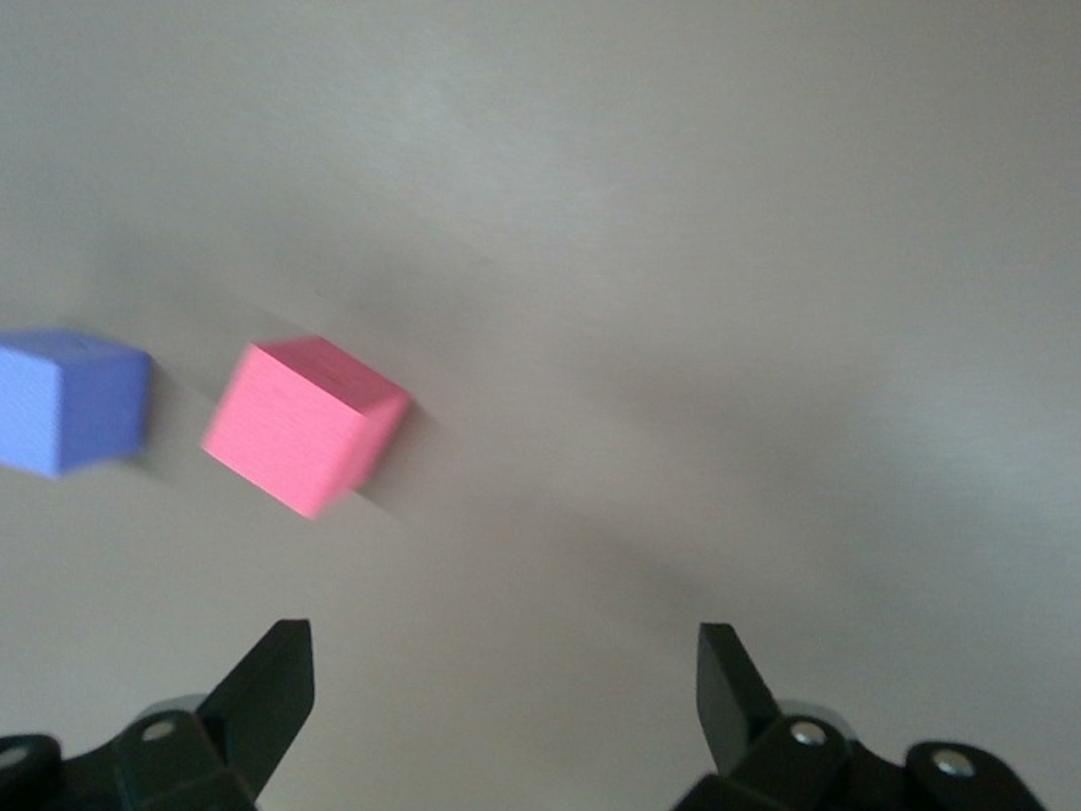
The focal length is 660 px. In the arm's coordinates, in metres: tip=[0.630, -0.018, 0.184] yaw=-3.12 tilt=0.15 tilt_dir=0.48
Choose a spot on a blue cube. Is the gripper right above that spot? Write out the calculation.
Blue cube: at (68, 397)
Going straight down, the gripper lands at: (575, 473)
Gap right in the image ≈ -0.252 m
Gap up in the image ≈ 0.048 m
Image right, in the arm's axes = (cos(yaw), sin(yaw)) = (cos(-3.12), sin(-3.12)) = (-1.000, -0.022)
Image up, in the arm's axes = (-sin(yaw), cos(yaw)) = (0.022, -1.000)
Move = gap right × image right + gap up × image up = -0.252 × (-1.000, -0.022) + 0.048 × (0.022, -1.000) = (0.253, -0.042) m
Goal = tip + move = (0.630, -0.018) + (0.253, -0.042) = (0.883, -0.060) m
Distance to move = √(0.253² + (-0.042)²) = 0.256 m
Lined up (within 0.02 m)? 0.256 ≥ 0.02, so no
